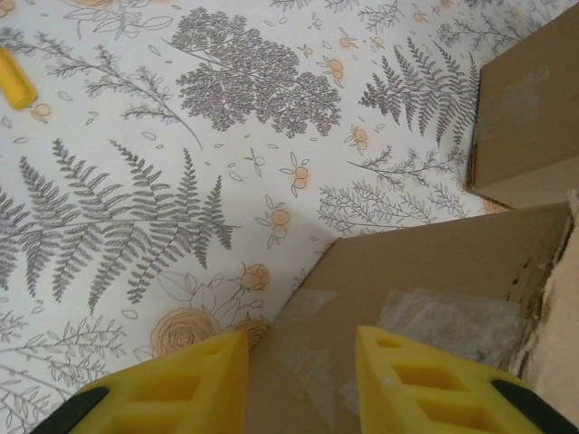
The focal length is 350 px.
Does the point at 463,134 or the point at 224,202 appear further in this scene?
the point at 463,134

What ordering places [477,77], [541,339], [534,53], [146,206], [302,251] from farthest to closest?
[477,77] > [534,53] > [302,251] > [146,206] > [541,339]

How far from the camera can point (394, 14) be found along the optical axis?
1.025 feet

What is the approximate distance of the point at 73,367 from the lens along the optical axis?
192 millimetres

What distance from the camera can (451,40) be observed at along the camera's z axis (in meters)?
0.333

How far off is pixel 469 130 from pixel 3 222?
1.172 feet

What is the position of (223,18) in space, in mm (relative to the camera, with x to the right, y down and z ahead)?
(-50, -144, 254)

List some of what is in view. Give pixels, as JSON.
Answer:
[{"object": "box", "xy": [425, 271]}]

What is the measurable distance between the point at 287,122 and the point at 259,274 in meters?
0.112

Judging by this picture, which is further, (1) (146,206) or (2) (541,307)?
(1) (146,206)

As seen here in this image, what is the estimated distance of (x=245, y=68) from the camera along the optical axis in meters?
0.254

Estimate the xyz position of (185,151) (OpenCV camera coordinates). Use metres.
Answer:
(-0.070, -0.043, 0.230)

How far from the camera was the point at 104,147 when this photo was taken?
0.213 m

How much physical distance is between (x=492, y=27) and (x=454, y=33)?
56 millimetres

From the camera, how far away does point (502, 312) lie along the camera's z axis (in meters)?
0.097

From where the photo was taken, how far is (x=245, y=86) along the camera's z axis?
252mm

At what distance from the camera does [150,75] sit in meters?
0.229
